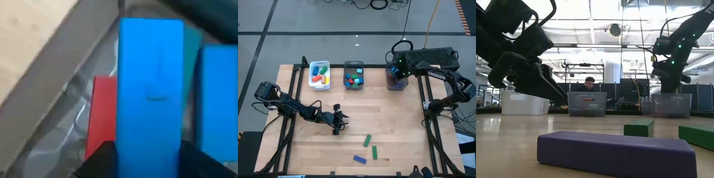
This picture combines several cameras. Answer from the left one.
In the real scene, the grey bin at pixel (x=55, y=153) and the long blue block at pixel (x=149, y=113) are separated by 10.6 cm, point to point.
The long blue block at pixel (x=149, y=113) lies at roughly 9.5 cm from the camera.
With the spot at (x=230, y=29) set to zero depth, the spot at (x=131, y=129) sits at -8.0 cm.
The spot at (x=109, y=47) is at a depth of 19.2 cm.
